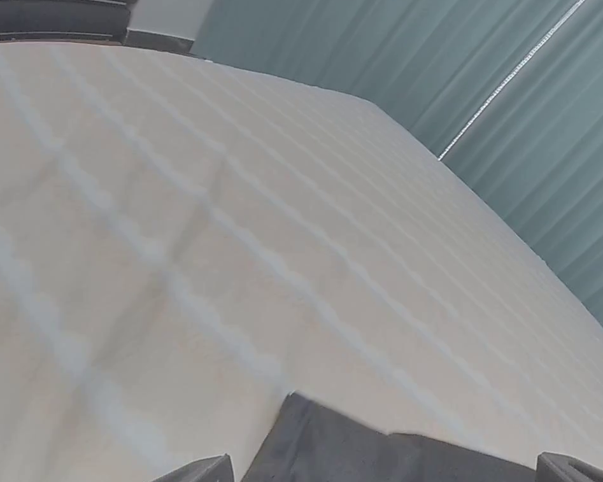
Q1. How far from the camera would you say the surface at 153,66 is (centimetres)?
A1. About 45.4 centimetres

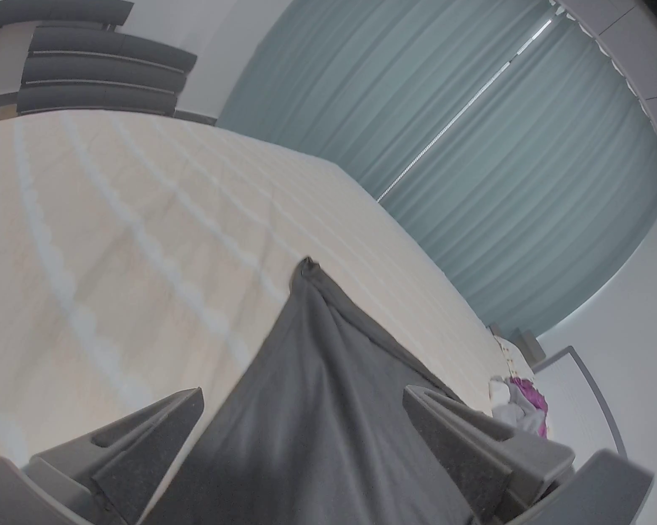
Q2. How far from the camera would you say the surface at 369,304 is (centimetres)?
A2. About 32.5 centimetres

